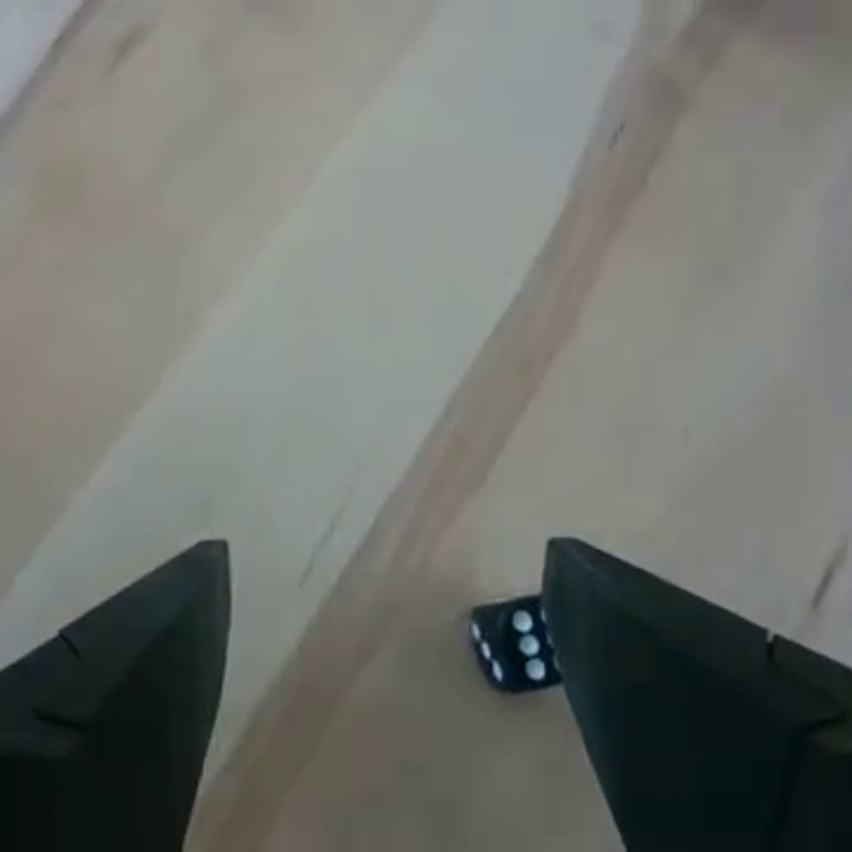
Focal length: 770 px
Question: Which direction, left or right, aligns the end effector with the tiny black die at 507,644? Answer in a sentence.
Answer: To grasp the tiny black die at 507,644, the jaws have to slide right.

